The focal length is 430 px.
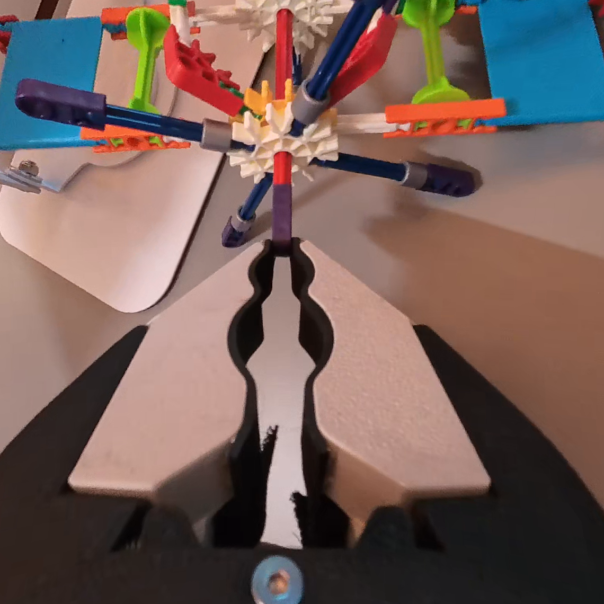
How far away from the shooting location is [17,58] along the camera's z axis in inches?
6.28

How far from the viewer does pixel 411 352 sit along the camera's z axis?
0.09 metres

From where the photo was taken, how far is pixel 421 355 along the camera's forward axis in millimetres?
89

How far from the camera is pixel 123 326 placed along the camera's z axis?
0.24 m

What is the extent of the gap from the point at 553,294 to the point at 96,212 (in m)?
0.24

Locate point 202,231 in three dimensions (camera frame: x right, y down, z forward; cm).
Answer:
(-5.4, -3.9, 22.4)

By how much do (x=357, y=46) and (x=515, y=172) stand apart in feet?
0.28

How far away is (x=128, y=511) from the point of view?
6.0 cm

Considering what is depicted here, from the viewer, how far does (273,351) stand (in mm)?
203

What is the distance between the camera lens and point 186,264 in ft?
0.74

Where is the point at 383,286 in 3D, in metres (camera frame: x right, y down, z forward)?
(0.035, -0.008, 0.186)

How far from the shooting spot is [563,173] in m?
0.16

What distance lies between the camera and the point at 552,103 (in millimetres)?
144

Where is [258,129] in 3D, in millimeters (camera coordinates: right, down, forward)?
(-14, -55, 132)
